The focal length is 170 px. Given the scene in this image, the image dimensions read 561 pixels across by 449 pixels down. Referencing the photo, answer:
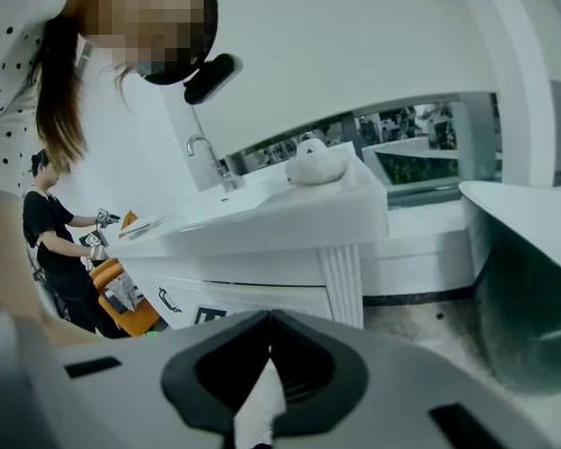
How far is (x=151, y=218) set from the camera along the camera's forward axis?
710mm

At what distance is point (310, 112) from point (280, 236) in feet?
2.342

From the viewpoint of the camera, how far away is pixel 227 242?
203 mm

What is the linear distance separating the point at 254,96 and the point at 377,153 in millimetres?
1091

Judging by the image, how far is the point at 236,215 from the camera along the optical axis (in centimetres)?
18.9

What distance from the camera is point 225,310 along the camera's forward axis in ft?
0.704

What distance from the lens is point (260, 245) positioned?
18.8 centimetres

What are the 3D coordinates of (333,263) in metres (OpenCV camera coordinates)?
(0.068, 0.050, 0.210)

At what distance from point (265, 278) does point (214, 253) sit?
0.312ft

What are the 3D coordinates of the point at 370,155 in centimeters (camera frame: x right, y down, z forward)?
(76.6, -58.9, 129.1)

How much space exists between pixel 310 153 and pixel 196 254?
0.293m

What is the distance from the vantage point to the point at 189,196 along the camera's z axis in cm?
89.2

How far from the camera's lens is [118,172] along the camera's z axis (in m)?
1.092

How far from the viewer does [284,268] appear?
24.4 centimetres

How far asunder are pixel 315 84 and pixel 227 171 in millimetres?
534

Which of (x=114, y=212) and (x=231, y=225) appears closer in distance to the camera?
(x=231, y=225)

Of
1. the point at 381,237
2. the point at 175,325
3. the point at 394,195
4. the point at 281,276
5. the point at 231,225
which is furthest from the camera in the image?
the point at 394,195

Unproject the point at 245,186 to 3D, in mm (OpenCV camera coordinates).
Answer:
(-143, -158, 676)

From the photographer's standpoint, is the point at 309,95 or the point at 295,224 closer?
the point at 295,224

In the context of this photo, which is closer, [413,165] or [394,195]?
[394,195]

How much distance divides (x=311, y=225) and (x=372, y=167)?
4.856 ft

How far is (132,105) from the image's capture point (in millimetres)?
720

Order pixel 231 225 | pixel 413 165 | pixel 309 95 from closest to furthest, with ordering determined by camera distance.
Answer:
pixel 231 225
pixel 309 95
pixel 413 165
